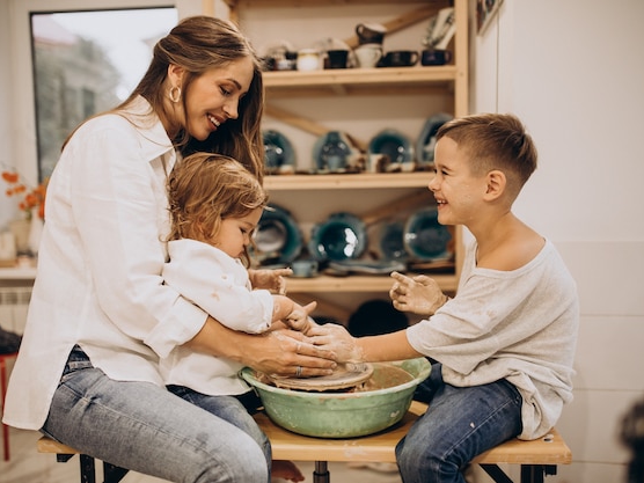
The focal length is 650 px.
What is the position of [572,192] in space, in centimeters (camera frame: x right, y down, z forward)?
(79, -15, 205)

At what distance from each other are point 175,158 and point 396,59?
5.26 ft

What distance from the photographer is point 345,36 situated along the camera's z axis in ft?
10.9

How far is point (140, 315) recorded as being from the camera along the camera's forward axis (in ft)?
4.52

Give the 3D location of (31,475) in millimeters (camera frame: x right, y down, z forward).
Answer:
(-1242, 1001, 2766)

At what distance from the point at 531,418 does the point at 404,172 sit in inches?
67.7

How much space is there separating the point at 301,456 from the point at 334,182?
68.2 inches

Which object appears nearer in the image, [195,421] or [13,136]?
[195,421]

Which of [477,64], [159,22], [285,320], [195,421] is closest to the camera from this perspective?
[195,421]

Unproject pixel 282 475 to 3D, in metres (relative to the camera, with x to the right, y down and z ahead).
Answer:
(-0.10, 0.56, 1.55)

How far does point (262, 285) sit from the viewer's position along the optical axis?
1.77m

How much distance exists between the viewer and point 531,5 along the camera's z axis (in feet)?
6.64

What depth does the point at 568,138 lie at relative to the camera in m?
2.03

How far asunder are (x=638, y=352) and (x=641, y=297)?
0.18 meters

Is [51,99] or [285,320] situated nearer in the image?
[285,320]

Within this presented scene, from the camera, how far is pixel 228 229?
153 centimetres

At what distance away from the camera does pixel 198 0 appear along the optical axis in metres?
3.56

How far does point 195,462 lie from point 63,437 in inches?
12.8

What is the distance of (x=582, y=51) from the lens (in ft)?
6.58

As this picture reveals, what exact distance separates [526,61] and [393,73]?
0.93 meters

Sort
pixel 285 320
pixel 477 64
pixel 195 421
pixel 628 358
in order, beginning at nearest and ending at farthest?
pixel 195 421 < pixel 285 320 < pixel 628 358 < pixel 477 64

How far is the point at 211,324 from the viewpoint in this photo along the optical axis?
1.42 meters
